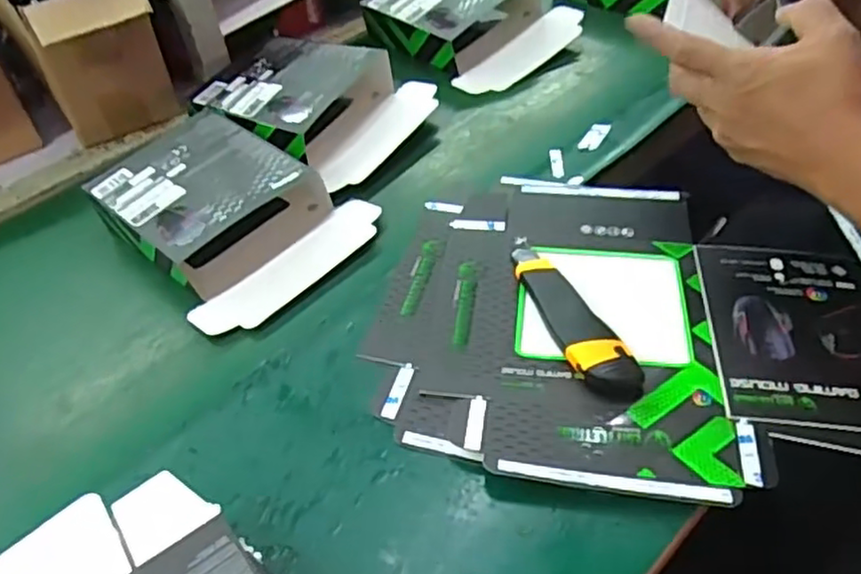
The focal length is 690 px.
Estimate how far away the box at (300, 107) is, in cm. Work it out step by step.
Edge pixels: (192, 97), (438, 105)
Physical size across the line of sight ≈ 27.7 cm
Size in the image = √((438 − 192)² + (105 − 97)²) = 246 px
Distance = focal length × physical size ÷ size in the image = 690 × 27.7 ÷ 246 = 77.7 cm
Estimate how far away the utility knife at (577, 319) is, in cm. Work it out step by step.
Edge pixels: (513, 250), (634, 399)
Physical size across the line of sight ≈ 14.3 cm
Size in the image = √((634 − 513)² + (399 − 250)²) = 192 px
Distance = focal length × physical size ÷ size in the image = 690 × 14.3 ÷ 192 = 51.4 cm
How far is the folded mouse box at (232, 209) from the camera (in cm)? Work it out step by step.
Edge pixels: (201, 332), (370, 203)
Physical size across the line of sight ≈ 20.5 cm
Size in the image = √((370 − 201)² + (332 − 203)²) = 213 px
Distance = focal length × physical size ÷ size in the image = 690 × 20.5 ÷ 213 = 66.4 cm
